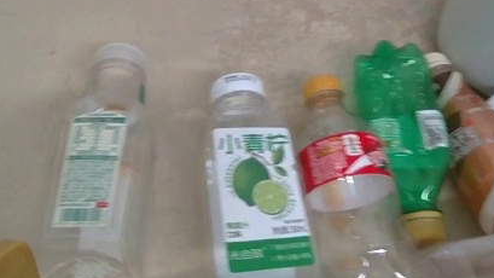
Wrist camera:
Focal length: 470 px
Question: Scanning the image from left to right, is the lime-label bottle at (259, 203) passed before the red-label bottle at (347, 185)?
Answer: Yes.

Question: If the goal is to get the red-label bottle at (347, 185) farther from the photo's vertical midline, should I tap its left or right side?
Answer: Left.

